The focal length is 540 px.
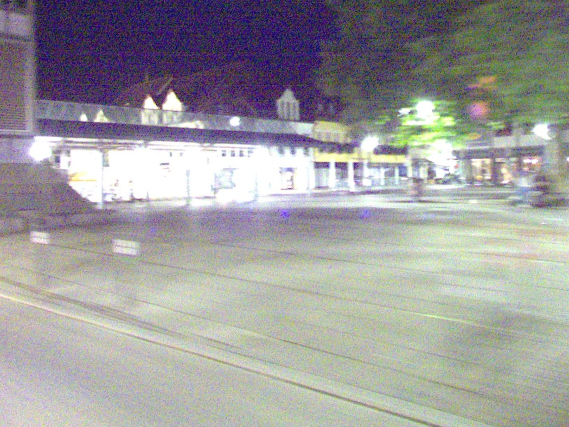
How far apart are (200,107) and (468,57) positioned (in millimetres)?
39702

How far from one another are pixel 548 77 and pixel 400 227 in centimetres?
565

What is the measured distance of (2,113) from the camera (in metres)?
16.3

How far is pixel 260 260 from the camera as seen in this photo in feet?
31.7

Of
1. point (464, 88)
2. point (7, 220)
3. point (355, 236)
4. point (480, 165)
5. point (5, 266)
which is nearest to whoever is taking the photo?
point (5, 266)

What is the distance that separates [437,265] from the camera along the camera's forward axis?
29.0 ft

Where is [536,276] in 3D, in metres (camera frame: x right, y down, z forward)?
(3.53, 0.85, 7.79)

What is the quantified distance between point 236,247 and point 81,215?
7.53 meters

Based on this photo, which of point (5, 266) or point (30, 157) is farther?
point (30, 157)

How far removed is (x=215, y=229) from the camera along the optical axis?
48.3ft

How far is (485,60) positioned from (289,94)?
4026cm

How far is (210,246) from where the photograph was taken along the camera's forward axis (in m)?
11.6

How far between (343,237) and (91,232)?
7226 mm

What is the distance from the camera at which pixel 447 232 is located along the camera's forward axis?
1341cm

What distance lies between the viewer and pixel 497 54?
14.0 meters

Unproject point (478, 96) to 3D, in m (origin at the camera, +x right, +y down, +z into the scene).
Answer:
(6.33, -3.70, 17.65)

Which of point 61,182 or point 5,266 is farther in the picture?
point 61,182

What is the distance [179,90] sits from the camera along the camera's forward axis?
59.6 m

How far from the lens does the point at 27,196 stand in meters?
16.0

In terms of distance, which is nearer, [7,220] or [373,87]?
[7,220]

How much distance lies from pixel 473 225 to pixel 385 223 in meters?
2.45

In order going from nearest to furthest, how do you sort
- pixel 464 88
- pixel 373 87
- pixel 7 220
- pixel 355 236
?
1. pixel 355 236
2. pixel 7 220
3. pixel 464 88
4. pixel 373 87

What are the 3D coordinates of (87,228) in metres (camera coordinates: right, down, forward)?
(-5.96, 0.43, 16.24)
